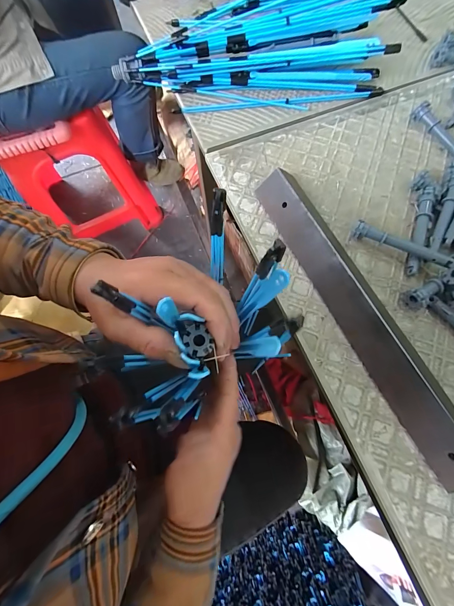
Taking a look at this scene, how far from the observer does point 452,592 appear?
20.7cm

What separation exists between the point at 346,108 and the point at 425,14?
0.214 metres

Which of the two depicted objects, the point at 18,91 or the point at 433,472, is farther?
the point at 18,91

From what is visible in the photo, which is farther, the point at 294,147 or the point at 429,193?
the point at 294,147

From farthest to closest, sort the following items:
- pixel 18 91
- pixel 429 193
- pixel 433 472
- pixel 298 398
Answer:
pixel 298 398, pixel 18 91, pixel 429 193, pixel 433 472

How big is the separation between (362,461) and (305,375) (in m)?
0.747

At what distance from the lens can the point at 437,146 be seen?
0.327 metres

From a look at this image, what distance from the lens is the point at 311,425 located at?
85.6 centimetres

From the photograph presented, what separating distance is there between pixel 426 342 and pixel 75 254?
1.045 feet

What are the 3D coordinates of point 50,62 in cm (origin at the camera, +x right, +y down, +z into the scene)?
(-39.2, -53.7, 63.6)

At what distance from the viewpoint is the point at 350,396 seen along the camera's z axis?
0.819 feet

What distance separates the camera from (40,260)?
0.790 feet

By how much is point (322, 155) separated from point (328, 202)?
65mm

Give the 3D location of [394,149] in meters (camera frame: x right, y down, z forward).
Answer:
(0.197, -0.180, 0.328)

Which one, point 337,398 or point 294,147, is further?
point 294,147

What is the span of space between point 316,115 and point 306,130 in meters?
0.028

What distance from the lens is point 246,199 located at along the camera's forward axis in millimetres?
311

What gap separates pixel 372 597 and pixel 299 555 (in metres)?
0.159

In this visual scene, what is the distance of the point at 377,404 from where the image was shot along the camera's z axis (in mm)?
247

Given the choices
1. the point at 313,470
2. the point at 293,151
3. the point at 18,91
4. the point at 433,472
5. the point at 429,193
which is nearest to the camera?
the point at 433,472

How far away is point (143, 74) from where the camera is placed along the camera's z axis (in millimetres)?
334

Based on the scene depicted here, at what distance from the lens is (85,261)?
23.3 centimetres

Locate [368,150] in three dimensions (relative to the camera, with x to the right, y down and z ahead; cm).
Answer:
(16.6, -17.9, 32.8)
